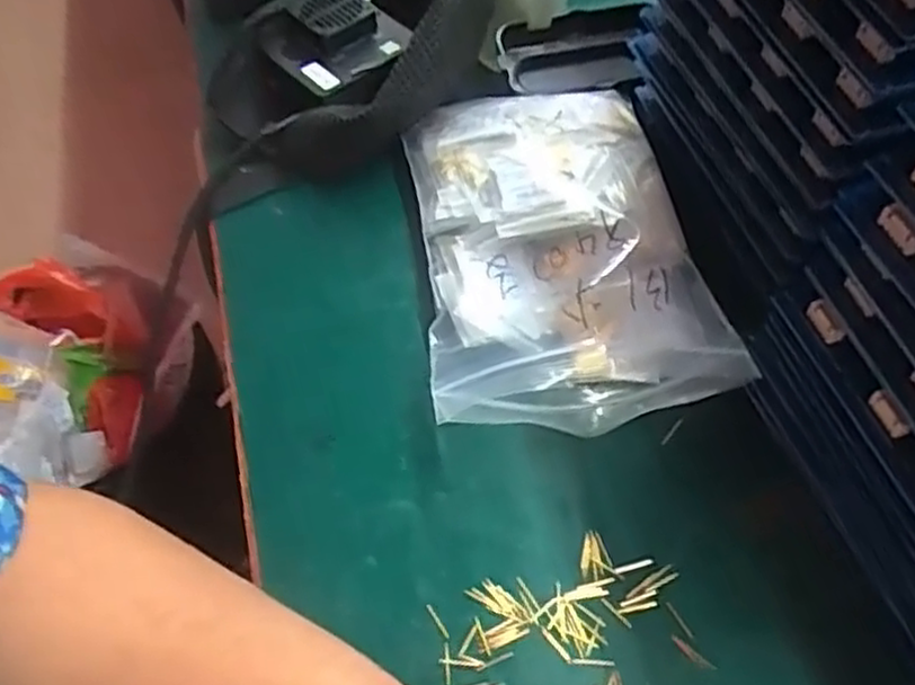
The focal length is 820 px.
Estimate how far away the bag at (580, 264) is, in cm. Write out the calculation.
Endpoints: (429, 369), (758, 369)
True size: about 16.5 cm
Apparent size = 758 - 429 = 329 px
Depth = focal length * true size / apparent size = 820 * 16.5 / 329 = 41.1 cm
